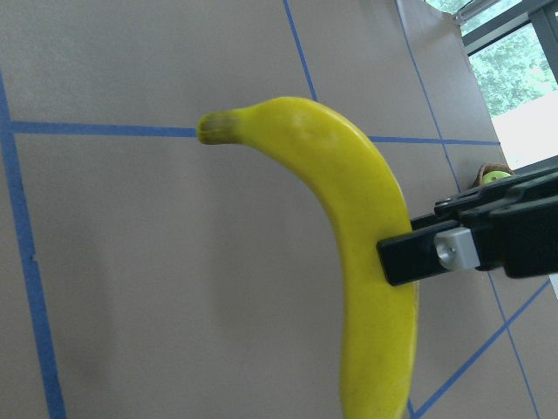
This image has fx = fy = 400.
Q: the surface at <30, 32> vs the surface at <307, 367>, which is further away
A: The surface at <307, 367> is further.
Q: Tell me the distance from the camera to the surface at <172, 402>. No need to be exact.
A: 33 centimetres.
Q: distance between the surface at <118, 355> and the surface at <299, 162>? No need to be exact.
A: ~21 centimetres
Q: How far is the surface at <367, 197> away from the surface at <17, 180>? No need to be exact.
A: About 26 centimetres, straight-line.
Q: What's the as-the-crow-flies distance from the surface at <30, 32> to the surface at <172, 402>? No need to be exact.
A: Around 33 centimetres.
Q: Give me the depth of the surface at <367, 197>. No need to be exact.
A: 20 centimetres, roughly.
